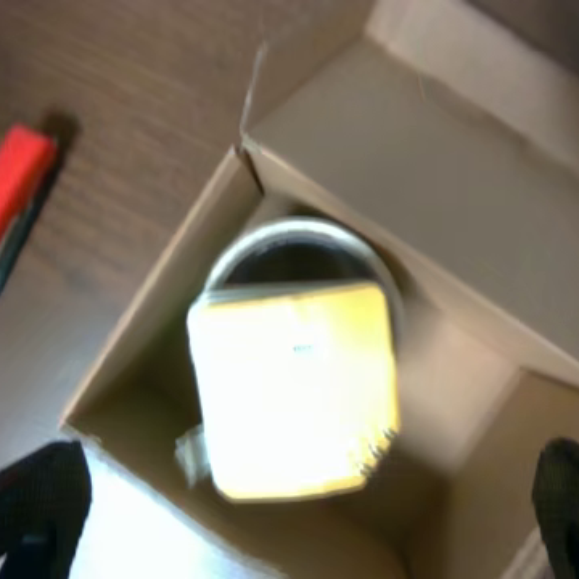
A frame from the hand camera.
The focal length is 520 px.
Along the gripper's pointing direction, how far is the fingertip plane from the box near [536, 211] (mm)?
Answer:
178 mm.
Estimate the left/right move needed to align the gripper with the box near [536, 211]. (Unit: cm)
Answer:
Roughly 11 cm right for the box near [536, 211].
